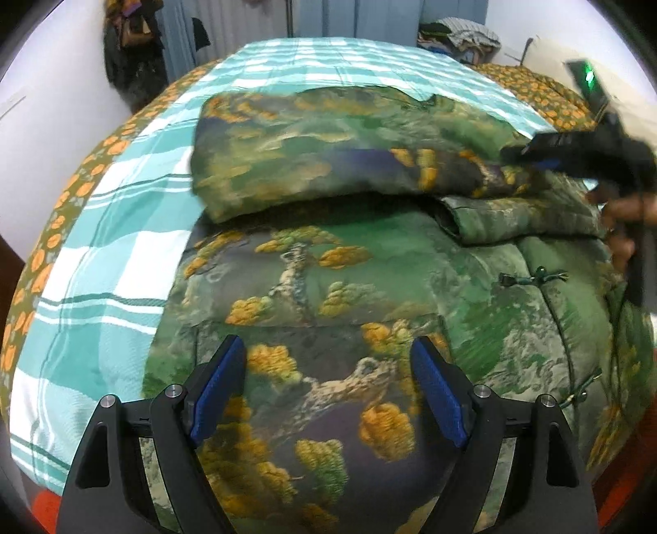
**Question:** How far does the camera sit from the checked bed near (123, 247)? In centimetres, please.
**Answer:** 19.3 centimetres

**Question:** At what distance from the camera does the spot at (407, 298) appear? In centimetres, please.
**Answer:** 14.9 centimetres

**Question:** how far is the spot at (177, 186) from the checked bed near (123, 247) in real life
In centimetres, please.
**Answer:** 9.4 centimetres

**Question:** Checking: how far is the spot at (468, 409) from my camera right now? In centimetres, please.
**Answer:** 6.4 centimetres

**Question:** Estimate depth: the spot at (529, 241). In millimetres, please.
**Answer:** 166 millimetres

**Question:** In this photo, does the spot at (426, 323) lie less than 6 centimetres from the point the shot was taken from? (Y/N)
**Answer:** N

